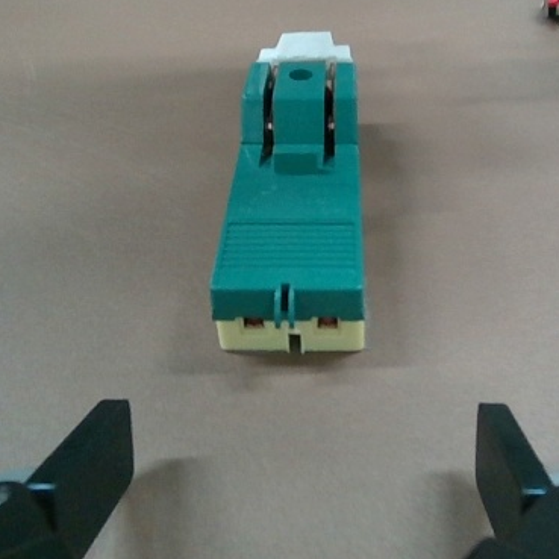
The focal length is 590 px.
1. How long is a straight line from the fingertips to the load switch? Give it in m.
Approximately 0.061m.
